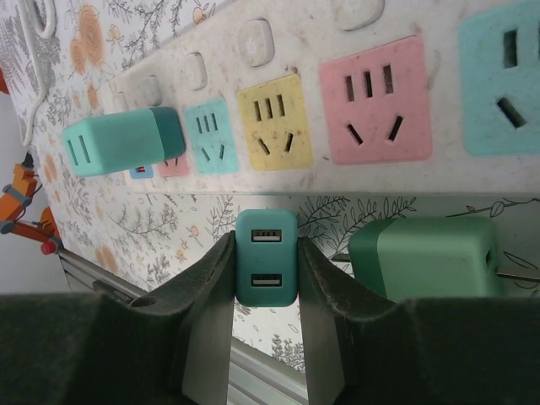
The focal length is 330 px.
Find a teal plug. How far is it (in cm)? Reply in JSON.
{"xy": [266, 270], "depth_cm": 13.4}
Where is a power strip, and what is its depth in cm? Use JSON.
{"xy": [337, 51], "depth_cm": 10.2}
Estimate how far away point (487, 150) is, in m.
0.083
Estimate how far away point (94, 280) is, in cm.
51.5
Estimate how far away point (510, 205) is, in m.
0.109
